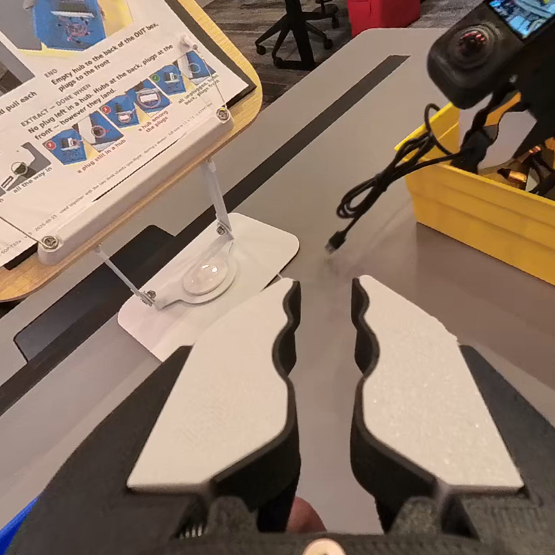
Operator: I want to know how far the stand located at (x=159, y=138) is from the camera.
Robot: 37.1 cm
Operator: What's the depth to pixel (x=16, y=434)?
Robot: 45.0 cm
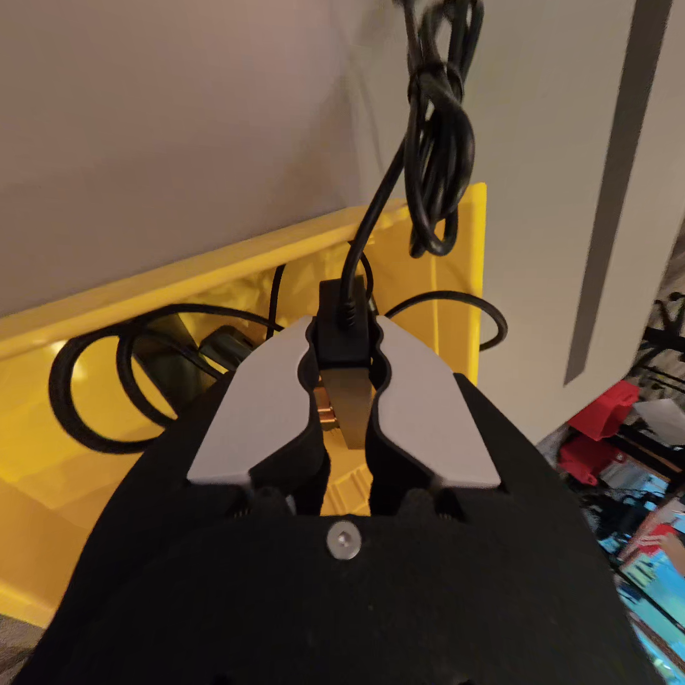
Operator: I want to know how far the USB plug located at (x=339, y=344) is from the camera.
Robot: 11.2 cm
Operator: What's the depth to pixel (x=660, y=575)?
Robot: 443.3 cm
